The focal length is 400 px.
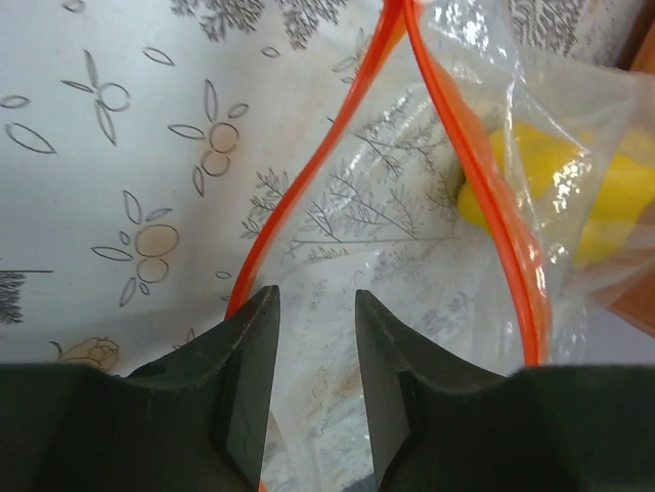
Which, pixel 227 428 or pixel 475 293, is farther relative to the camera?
pixel 475 293

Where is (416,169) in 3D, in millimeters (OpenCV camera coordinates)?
(45, -37, 186)

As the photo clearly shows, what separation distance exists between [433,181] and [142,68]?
0.470ft

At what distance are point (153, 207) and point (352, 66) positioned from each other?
0.268 ft

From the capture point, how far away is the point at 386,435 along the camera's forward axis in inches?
3.36

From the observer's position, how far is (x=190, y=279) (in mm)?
133

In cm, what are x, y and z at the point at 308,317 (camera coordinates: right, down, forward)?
(-0.5, 3.1, 18.3)

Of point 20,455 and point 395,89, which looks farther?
point 395,89

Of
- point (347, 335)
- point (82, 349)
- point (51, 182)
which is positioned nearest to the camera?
point (51, 182)

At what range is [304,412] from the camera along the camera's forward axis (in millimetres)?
216

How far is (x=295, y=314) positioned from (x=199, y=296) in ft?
0.163

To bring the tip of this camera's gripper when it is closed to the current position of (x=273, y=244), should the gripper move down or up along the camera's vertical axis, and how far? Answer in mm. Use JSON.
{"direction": "up", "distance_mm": 20}

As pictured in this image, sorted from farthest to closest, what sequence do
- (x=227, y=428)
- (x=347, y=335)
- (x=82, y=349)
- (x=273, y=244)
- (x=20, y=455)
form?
(x=347, y=335)
(x=273, y=244)
(x=82, y=349)
(x=227, y=428)
(x=20, y=455)

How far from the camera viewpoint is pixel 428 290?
9.69 inches

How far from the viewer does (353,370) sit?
0.758ft

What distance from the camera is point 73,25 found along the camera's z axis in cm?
8.6

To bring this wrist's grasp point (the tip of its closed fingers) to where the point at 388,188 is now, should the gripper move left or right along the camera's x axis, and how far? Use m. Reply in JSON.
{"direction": "right", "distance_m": 0.032}

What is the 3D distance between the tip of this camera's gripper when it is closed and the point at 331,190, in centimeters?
4.2

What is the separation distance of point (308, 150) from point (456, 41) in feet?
0.272

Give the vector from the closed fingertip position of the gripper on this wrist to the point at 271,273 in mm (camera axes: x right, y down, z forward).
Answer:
(-17, -9, 7)

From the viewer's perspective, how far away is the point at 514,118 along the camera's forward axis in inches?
8.13

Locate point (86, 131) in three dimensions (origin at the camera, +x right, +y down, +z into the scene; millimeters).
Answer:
(-56, -28, 96)

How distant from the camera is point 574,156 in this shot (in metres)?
0.192

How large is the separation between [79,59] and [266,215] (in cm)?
7.1

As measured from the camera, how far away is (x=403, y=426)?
68mm

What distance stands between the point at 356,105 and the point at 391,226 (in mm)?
66
